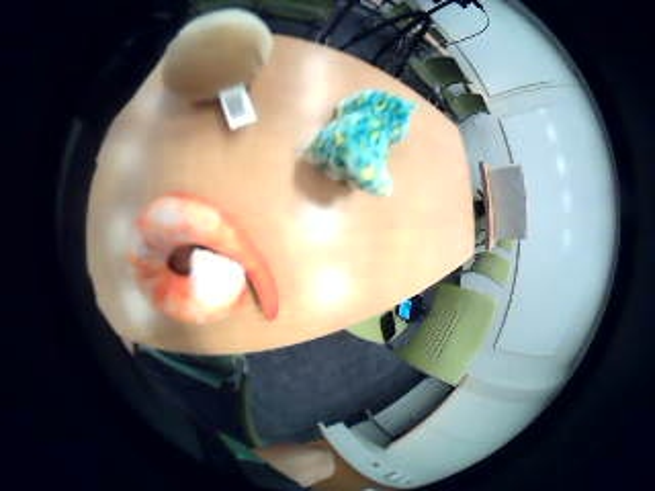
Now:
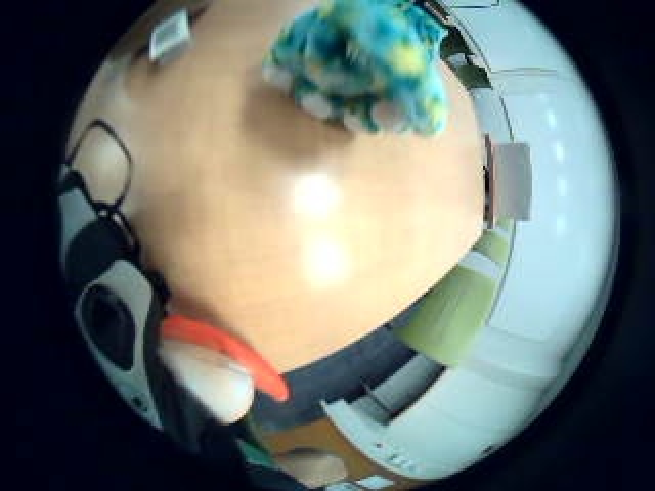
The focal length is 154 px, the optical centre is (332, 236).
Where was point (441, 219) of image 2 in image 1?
[418, 239]
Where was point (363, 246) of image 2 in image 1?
[355, 252]
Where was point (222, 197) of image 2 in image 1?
[283, 221]
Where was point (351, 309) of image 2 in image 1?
[348, 294]
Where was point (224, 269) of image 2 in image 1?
[279, 257]
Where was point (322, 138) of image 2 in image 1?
[333, 191]
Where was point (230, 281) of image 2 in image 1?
[281, 264]
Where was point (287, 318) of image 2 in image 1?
[309, 291]
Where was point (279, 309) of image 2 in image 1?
[305, 285]
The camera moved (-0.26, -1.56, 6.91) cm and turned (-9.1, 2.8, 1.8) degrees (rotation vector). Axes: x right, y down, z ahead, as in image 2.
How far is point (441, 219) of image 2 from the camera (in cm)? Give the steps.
Match in image 1: (418, 239)
Lens distortion: too large to triangulate
Depth ~ 15.1 cm
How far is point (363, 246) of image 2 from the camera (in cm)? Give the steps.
Match in image 1: (355, 252)
Lens distortion: small
Without the rotation = (355, 252) rotated by (9.1, -2.8, -1.8) degrees = (347, 227)
Disparity in y = 227 - 246 = -19 px
Pixels from centre = 227 - 236 = -9 px
Depth = (focal length * move down - pixels from centre * move ahead) / disparity = (154 * (-1.56) - (-9) * 6.91) / (-19) = (-240.24 - (-62.19)) / (-19) = -178.05 / (-19) = 9.4 cm
